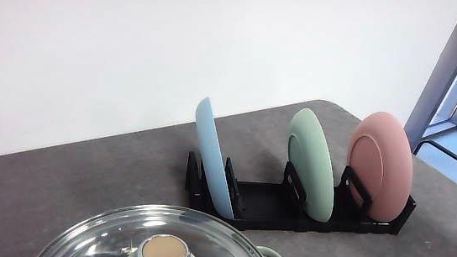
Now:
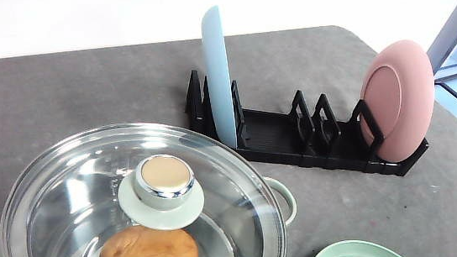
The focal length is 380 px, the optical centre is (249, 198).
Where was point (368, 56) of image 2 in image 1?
[353, 125]
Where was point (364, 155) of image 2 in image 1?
[356, 217]
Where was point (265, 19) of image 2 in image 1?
[255, 100]
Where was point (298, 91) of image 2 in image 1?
[288, 163]
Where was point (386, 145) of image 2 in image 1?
[375, 207]
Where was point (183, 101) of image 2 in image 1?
[183, 178]
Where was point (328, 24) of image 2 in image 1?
[314, 99]
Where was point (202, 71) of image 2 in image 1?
[198, 152]
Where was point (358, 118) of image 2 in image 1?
[347, 182]
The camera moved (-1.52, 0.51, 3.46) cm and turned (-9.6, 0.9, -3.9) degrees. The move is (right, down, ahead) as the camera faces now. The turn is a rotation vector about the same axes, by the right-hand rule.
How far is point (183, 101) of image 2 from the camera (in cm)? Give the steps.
Match in image 1: (183, 178)
Lens distortion: small
Without the rotation = (183, 178) rotated by (9.6, -0.9, 3.9) degrees = (179, 108)
Disparity in y = 108 - 101 = 7 px, too small to triangulate
Depth: about 68.8 cm
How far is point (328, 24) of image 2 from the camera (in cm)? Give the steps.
Match in image 1: (314, 99)
Lens distortion: small
Without the rotation = (314, 99) rotated by (9.6, -0.9, 3.9) degrees = (321, 33)
Disparity in y = 33 - 24 = 9 px, too small to triangulate
Depth: about 106.9 cm
